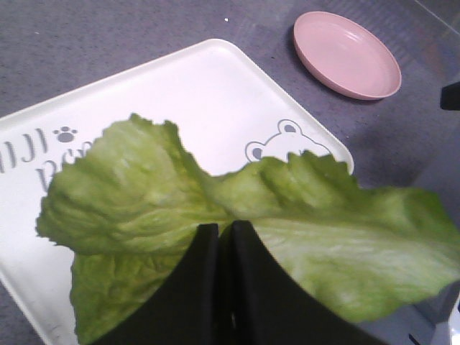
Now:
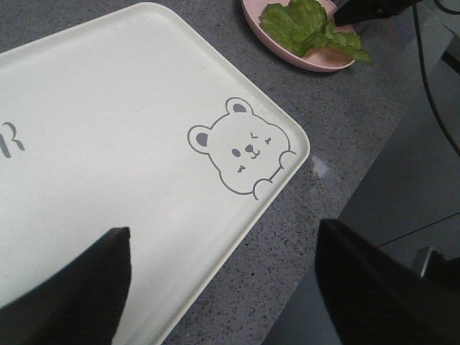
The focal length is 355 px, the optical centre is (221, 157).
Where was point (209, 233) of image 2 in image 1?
hidden
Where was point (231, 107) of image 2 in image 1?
[283, 127]
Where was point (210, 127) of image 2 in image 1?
[264, 144]
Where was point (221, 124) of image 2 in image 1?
[273, 142]
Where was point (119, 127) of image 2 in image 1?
[191, 140]
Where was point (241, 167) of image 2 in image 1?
hidden
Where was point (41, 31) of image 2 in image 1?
[132, 61]
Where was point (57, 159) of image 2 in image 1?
hidden
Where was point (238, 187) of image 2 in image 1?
hidden
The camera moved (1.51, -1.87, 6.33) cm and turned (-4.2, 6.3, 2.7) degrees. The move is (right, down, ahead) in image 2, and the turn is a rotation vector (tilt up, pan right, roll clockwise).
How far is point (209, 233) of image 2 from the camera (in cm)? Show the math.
In image 1: hidden, so can't triangulate
Depth ≈ 30.9 cm
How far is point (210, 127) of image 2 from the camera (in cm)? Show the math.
In image 1: (264, 144)
Lens distortion: small
Corrected for the turn = (264, 144) rotated by (4.2, -6.3, -2.7) degrees = (224, 117)
Disparity in x = 224 - 210 = 14 px
Pixels from centre = 224 - 221 = 3 px
Depth = (focal length * move right - pixels from centre * move ahead) / disparity = (355 * 1.51 - 3 * 6.33) / 14 = (536.05 - 18.99) / 14 = 517.06 / 14 = 36.9 cm
